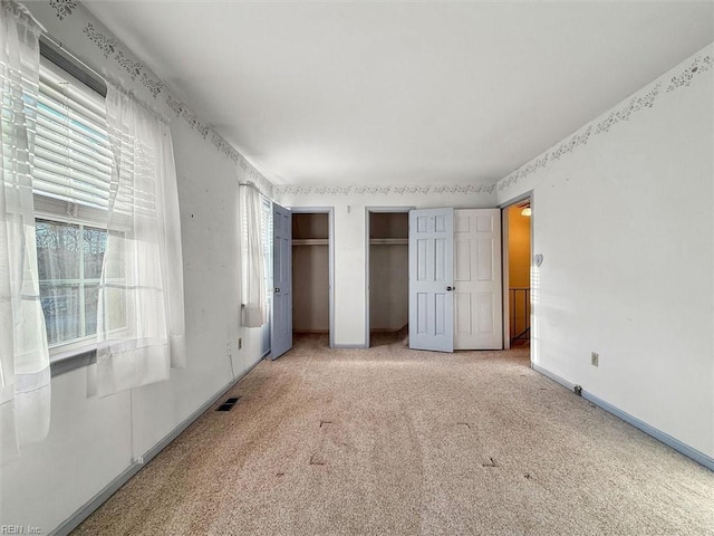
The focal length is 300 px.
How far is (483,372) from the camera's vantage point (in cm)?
350

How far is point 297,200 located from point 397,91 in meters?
2.77

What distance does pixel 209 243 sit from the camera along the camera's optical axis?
2.70 metres

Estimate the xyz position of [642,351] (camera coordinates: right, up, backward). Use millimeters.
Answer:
(2134, -622, -2225)

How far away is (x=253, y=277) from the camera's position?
3.40 meters

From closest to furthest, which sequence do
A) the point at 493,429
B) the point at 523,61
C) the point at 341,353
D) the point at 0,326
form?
1. the point at 0,326
2. the point at 523,61
3. the point at 493,429
4. the point at 341,353

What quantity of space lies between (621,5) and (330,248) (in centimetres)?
373

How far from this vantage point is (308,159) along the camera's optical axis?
356 cm

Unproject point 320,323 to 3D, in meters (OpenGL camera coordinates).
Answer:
(-0.71, -1.08, -5.80)

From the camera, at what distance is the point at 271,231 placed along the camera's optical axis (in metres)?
4.05

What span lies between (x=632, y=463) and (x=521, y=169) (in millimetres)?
3251

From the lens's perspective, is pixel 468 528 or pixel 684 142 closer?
pixel 468 528

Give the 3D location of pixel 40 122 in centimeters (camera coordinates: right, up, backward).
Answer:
(-137, 63, -128)

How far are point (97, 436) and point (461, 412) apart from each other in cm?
244

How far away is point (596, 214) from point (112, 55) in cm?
372

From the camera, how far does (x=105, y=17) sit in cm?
156

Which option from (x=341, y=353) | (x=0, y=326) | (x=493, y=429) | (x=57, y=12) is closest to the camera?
(x=0, y=326)

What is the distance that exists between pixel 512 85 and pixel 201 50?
6.91 feet

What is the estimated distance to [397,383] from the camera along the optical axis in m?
3.14

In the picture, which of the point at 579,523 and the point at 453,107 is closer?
the point at 579,523

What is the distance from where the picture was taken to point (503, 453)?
76.6 inches

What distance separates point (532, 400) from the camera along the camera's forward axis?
2.74 meters
